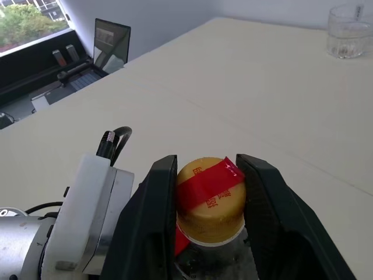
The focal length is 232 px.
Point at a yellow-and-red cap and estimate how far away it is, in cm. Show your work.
Position in the image: (209, 195)
Edge pixels: (210, 157), (210, 242)
Span in the image = 242 - 157 = 85 px
Actual span ~ 3.2 cm
Depth = focal length * actual span / span in the image = 232 * 3.2 / 85 = 8.7 cm
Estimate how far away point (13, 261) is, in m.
0.123
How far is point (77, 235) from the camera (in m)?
0.090
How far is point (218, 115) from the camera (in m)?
0.438
